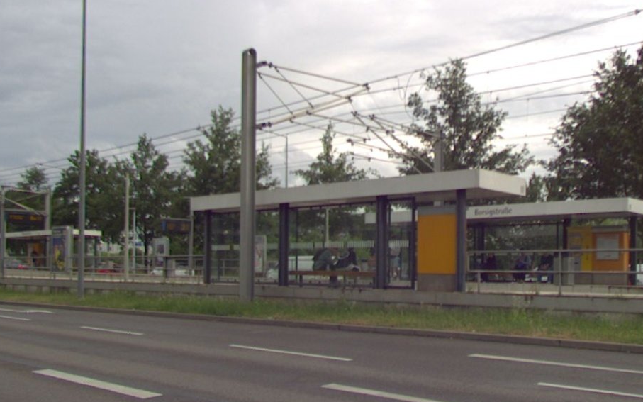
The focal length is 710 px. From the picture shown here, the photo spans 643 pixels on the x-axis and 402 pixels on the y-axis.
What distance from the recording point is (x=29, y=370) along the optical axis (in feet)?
32.8

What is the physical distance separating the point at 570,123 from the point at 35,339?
96.8ft

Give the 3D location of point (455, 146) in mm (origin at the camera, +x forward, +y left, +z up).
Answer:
(42329, -8054, 3181)

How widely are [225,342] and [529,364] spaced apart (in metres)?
5.97

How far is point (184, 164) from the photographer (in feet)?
199

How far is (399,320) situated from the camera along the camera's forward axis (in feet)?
47.2

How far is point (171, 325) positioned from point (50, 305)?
904 cm

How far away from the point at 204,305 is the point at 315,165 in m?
35.5

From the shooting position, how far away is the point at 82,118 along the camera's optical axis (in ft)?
82.1

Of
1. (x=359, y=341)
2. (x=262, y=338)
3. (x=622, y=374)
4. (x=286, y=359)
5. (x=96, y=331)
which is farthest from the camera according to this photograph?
(x=96, y=331)

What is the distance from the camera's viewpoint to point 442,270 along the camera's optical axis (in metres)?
16.2

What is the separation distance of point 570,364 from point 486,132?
35291 millimetres

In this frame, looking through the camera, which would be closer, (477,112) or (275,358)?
(275,358)

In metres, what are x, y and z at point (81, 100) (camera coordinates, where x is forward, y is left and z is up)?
(25.13, 8.16, 3.32)

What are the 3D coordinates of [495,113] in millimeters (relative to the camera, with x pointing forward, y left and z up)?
(42647, -10539, 5094)

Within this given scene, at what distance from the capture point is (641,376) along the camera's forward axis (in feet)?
27.2

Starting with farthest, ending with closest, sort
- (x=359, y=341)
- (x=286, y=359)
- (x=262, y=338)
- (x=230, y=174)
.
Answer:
(x=230, y=174), (x=262, y=338), (x=359, y=341), (x=286, y=359)

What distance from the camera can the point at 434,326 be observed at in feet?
44.4

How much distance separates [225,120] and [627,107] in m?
35.5

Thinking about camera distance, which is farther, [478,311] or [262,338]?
[478,311]

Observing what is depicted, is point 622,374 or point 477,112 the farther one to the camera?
point 477,112

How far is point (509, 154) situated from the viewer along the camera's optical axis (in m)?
45.0

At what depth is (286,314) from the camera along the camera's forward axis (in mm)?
16785
